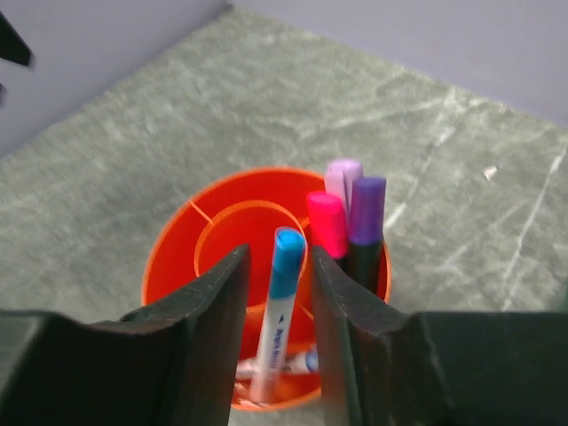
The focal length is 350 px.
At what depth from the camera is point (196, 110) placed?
1.505ft

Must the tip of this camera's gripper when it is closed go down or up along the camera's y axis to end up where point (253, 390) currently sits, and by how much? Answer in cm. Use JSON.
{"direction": "down", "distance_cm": 7.3}

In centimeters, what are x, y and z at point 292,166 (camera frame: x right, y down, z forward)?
(0.2, -4.8, 37.4)

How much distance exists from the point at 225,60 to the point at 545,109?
1.332ft

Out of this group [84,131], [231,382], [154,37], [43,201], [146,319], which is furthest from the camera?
[154,37]

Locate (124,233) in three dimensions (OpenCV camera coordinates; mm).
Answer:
(-175, 24, 366)

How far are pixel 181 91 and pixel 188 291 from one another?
454 millimetres

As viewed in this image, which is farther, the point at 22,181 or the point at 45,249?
the point at 22,181

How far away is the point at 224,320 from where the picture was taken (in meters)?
0.106

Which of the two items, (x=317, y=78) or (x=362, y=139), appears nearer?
(x=362, y=139)

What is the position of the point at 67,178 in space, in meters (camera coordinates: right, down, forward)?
(-0.279, -0.040, 0.432)

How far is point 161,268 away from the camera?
0.755 feet

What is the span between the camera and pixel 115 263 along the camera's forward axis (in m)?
0.347

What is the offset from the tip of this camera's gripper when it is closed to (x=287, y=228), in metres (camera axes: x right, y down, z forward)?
(0.004, -0.008, 0.050)

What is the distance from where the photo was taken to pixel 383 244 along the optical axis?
20.1 cm

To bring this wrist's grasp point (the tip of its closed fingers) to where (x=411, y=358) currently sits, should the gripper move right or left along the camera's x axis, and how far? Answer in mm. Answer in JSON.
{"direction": "right", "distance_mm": 18}

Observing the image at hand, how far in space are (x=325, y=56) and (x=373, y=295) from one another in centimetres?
44.6

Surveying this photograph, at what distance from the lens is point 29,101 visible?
51.3 cm

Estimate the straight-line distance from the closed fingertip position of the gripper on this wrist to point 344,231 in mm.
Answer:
59

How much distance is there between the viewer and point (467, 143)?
348 millimetres

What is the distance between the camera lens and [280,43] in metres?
0.511

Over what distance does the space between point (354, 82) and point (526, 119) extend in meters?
0.192

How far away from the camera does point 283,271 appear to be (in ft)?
0.449

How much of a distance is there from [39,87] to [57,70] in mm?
36

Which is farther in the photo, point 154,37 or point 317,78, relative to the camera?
point 154,37

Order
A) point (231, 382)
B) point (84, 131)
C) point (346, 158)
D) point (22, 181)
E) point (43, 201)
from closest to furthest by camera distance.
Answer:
point (231, 382) → point (346, 158) → point (43, 201) → point (22, 181) → point (84, 131)

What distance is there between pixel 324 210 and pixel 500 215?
193mm
